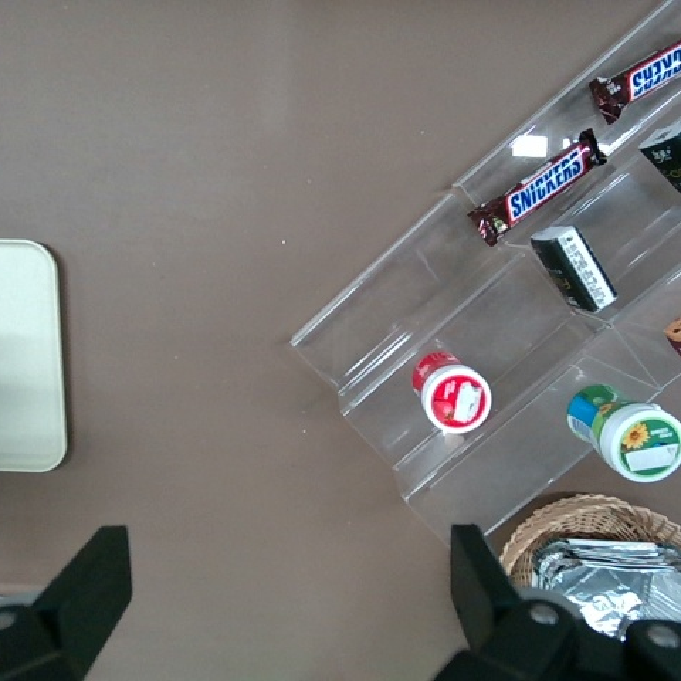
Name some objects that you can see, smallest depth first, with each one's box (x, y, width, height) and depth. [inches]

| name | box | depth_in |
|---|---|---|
| red and white jar | [413, 352, 79, 81] | 16.1 |
| chocolate bar | [468, 129, 139, 116] | 20.3 |

